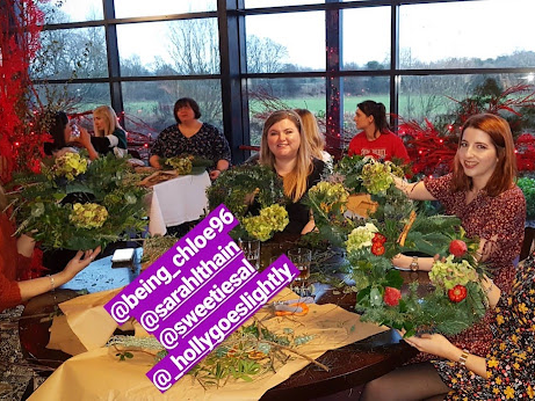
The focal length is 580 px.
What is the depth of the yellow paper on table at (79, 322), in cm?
194.1
